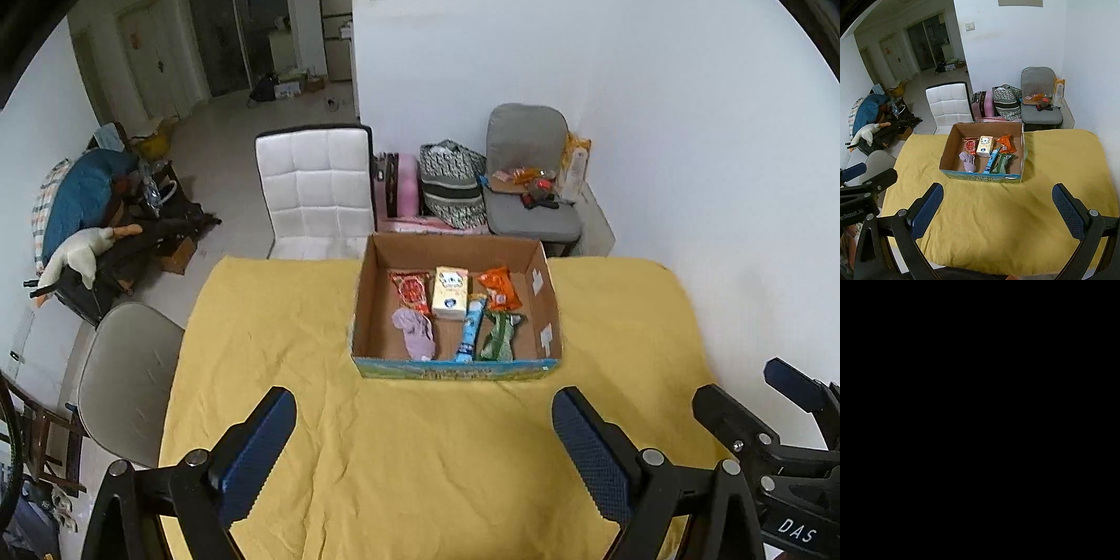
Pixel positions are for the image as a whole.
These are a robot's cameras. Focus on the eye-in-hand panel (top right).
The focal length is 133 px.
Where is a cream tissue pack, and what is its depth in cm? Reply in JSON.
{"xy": [985, 146], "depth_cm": 63.1}
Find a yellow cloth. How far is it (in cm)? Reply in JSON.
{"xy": [1009, 215], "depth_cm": 48.0}
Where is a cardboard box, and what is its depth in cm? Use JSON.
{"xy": [947, 150], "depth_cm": 58.2}
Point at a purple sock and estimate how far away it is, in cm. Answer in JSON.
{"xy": [968, 161], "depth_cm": 58.0}
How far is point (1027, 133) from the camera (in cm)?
71.0
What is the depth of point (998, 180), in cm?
53.7
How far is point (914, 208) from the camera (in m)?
0.069
